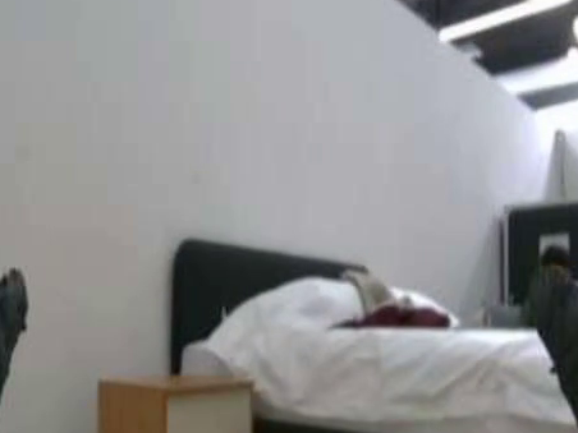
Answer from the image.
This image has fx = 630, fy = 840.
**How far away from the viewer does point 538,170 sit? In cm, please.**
Looks like 488.4 cm.

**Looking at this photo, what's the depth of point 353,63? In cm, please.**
Roughly 317.2 cm from the viewpoint.

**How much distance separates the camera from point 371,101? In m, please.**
About 3.270 m.

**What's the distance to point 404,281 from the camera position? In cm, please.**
Approximately 343.2 cm.

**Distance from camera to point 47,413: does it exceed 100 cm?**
yep

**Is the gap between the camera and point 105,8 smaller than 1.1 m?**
nope

